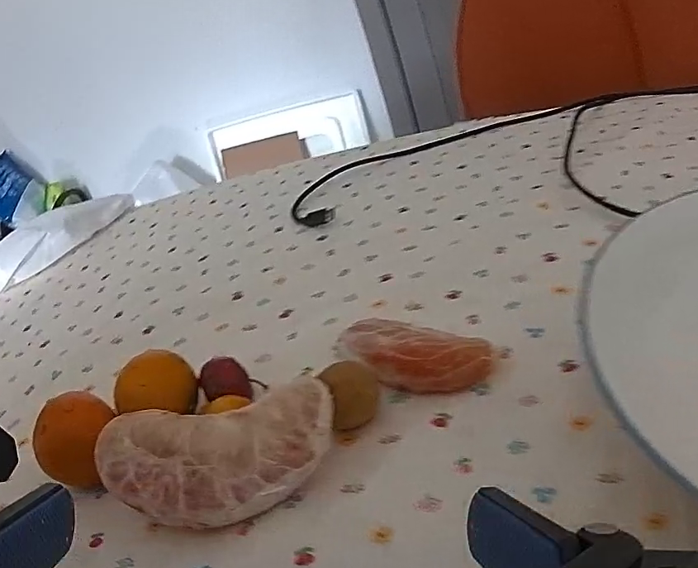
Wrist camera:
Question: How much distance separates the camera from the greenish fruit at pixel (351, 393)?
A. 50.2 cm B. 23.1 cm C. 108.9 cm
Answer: B

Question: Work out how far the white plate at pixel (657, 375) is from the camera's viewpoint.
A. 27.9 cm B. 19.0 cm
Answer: B

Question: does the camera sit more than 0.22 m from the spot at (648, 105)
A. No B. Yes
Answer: B

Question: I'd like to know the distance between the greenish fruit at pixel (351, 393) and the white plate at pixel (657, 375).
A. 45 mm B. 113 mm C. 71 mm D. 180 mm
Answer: B

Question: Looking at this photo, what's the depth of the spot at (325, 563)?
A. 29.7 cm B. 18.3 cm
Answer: B

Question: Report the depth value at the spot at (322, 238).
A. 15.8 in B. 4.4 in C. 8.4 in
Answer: A

